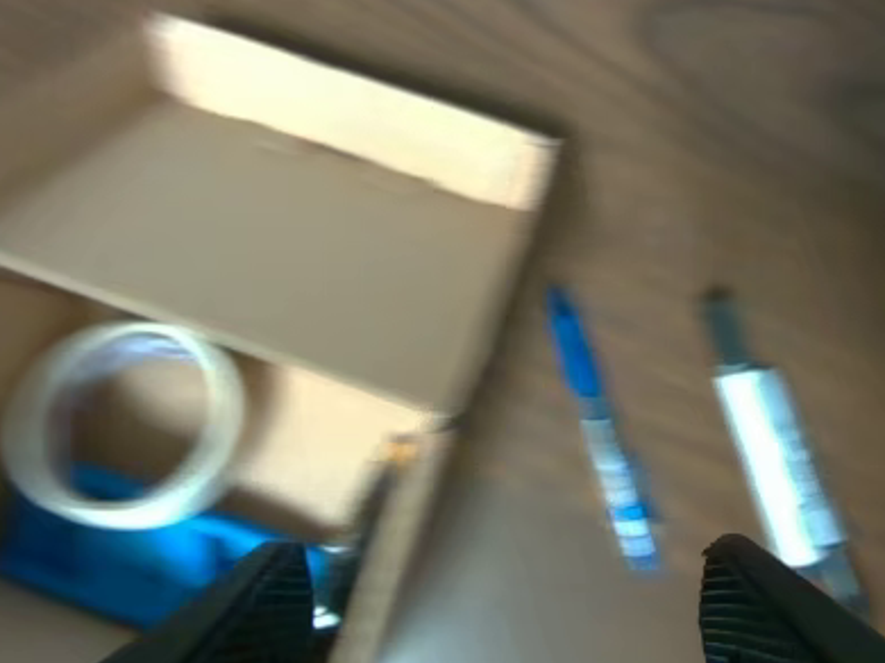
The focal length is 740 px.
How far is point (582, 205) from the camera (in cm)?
37.0
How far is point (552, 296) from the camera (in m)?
0.365
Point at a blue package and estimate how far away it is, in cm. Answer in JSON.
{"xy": [125, 573], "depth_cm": 32.1}
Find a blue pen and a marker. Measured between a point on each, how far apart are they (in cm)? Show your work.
Blue pen: at (629, 514), depth ≈ 35.4 cm
Marker: at (795, 514), depth ≈ 34.1 cm
Difference in the image plane ≈ 7.5 cm
Depth difference = 35.4 - 34.1 = 1.3 cm
Straight-line distance = sqrt(difference in the image plane^2 + depth difference^2) = sqrt(7.5^2 + 1.3^2) = 7.6 cm
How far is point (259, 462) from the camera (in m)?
0.353
